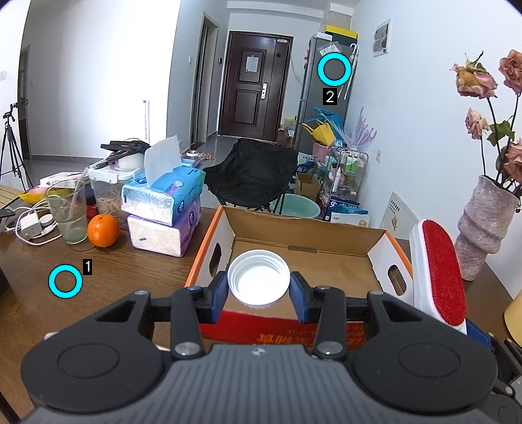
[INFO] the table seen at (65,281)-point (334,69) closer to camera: The table seen at (65,281)
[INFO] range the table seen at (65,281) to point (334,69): 3.0 m
